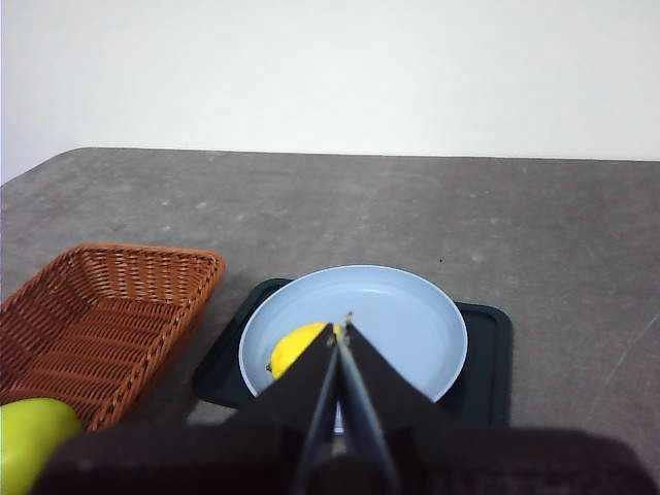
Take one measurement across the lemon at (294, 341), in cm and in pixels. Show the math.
Physical span ≈ 5.0 cm
Edge pixels: (270, 369), (312, 323)
Apparent span = √((312 − 270)² + (369 − 323)²) = 62 px
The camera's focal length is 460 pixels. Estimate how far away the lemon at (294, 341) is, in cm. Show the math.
Depth = focal length × physical span ÷ apparent span = 460 × 5.0 ÷ 62 = 37.1 cm
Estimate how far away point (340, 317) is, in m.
0.461
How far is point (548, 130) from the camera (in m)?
0.704
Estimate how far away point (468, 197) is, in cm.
65.2
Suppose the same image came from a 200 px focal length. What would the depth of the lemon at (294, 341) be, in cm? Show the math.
Depth = focal length × physical span ÷ apparent span = 200 × 5.0 ÷ 62 = 16.1 cm
